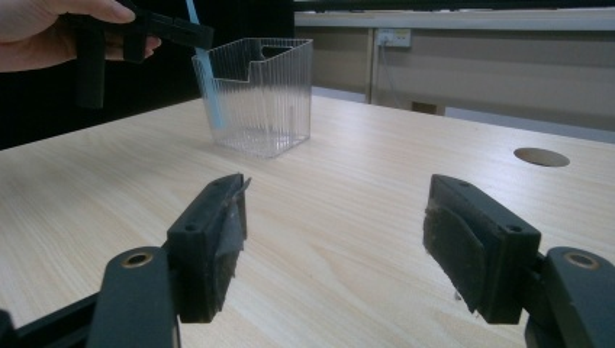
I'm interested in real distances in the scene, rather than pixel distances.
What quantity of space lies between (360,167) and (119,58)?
288mm

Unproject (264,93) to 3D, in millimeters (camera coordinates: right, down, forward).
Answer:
(-42, -80, 313)

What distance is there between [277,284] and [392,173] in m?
0.174

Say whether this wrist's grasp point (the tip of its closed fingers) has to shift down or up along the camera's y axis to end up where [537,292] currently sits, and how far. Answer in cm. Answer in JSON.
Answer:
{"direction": "down", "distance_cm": 1.8}

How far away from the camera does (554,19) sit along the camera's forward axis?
3.883 feet

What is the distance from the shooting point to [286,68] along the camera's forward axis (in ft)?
1.069

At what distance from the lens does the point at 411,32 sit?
5.011 feet

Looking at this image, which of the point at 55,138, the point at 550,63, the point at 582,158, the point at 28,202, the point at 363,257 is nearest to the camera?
the point at 363,257

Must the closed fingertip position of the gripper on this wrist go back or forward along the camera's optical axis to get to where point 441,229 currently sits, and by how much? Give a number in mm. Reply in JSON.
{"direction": "back", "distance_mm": 22}

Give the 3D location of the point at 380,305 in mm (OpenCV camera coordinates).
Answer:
(42, 75, 179)

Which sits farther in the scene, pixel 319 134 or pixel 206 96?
pixel 319 134

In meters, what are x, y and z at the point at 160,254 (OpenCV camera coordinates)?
(-0.031, 0.017, 0.066)

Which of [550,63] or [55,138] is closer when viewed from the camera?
[55,138]

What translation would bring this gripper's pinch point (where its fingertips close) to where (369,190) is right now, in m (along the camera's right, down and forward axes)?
(0.048, 0.009, 0.176)

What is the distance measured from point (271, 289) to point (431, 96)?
1.642 m

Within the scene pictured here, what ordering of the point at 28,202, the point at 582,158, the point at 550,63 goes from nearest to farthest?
the point at 28,202 < the point at 582,158 < the point at 550,63

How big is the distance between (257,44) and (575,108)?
57.66 inches

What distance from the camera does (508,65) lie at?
1.358 metres

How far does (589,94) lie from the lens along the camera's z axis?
4.071ft

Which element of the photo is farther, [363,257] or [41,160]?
[41,160]

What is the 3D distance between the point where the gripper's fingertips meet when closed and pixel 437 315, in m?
0.111

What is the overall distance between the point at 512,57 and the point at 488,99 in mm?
202

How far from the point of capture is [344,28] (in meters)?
1.727

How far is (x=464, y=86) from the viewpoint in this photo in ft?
4.929

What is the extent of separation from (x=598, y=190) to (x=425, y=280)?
0.205 metres

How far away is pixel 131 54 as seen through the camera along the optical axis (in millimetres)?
330

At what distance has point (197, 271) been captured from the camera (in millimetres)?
68
